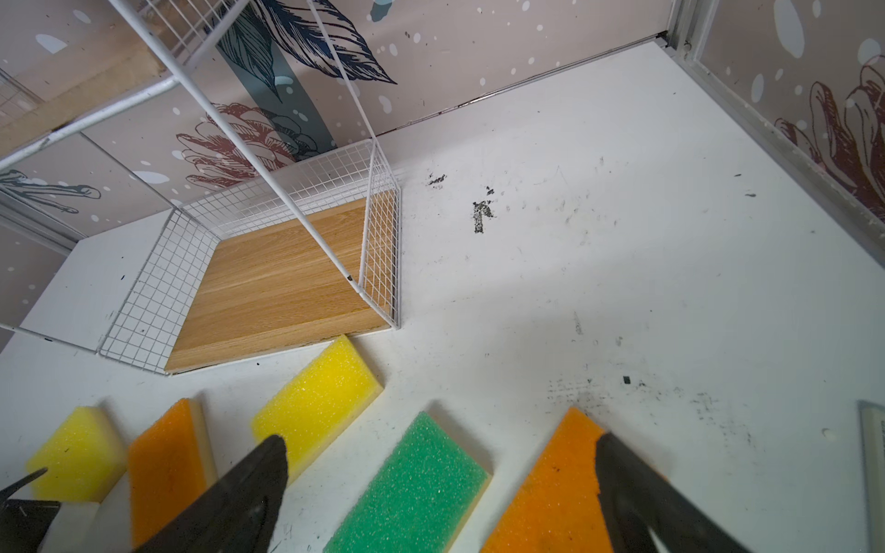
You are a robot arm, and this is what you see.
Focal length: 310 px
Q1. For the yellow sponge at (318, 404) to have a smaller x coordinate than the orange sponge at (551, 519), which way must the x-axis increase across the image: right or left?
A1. Right

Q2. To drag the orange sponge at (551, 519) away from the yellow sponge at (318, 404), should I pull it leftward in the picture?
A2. No

